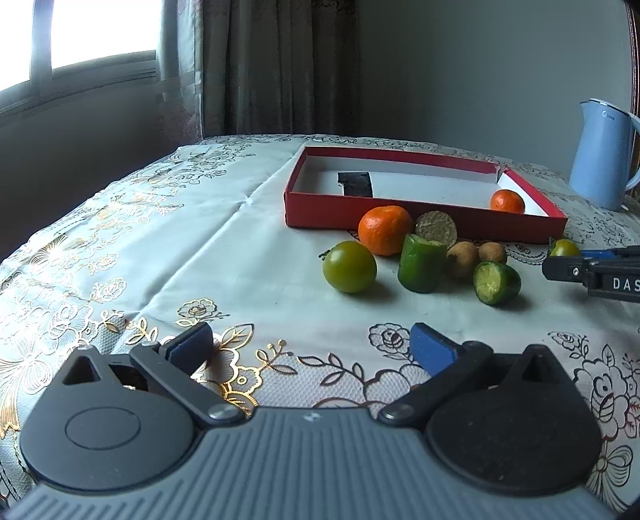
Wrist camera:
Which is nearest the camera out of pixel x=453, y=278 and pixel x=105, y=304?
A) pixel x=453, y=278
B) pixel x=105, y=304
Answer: B)
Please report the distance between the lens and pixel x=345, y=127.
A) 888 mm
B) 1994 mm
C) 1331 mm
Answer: C)
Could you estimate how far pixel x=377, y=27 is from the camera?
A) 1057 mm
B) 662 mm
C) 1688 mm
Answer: A)
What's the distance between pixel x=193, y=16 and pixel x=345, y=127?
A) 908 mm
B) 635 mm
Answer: A)
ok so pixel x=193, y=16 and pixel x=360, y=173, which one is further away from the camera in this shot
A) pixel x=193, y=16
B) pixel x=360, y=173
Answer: A)
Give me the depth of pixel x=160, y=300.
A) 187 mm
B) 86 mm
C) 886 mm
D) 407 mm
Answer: A)
